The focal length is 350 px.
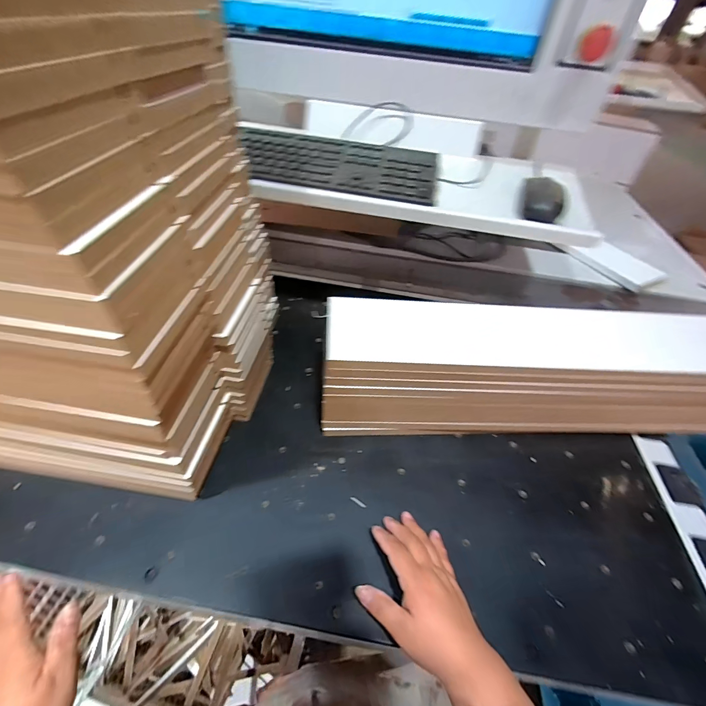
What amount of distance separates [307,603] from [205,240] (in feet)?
1.271

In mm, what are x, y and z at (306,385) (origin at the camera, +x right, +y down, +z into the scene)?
(-75, 53, 568)

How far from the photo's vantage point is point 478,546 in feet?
1.387

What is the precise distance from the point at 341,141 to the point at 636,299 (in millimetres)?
600

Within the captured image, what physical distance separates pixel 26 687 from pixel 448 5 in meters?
0.893

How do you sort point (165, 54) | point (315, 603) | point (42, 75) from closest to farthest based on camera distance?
1. point (42, 75)
2. point (165, 54)
3. point (315, 603)

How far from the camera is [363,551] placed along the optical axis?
1.332 feet

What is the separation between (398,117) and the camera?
1.926ft

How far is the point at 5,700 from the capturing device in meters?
0.286

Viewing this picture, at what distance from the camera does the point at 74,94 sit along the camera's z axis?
195 mm

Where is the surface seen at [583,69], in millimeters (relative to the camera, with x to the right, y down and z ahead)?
(330, -406, 502)

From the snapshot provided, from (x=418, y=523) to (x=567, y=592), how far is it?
0.175 meters

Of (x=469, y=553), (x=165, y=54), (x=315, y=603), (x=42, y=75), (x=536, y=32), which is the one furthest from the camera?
(x=536, y=32)

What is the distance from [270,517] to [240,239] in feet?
1.098

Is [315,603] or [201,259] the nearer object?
[201,259]

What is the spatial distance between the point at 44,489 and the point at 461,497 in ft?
1.715

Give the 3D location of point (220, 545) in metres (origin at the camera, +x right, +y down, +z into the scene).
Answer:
(-0.151, 0.221, 0.402)

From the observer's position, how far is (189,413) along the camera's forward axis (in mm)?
382

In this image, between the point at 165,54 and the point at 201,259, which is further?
the point at 201,259

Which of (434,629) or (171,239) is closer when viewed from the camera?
(171,239)

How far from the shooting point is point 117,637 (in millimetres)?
901

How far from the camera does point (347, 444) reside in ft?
1.643

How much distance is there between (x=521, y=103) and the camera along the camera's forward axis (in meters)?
0.568
